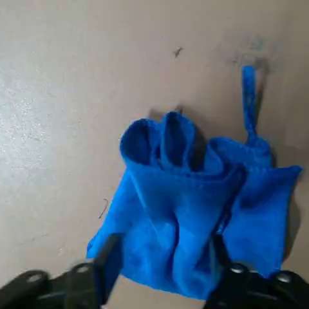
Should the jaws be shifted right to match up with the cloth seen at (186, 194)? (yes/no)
yes
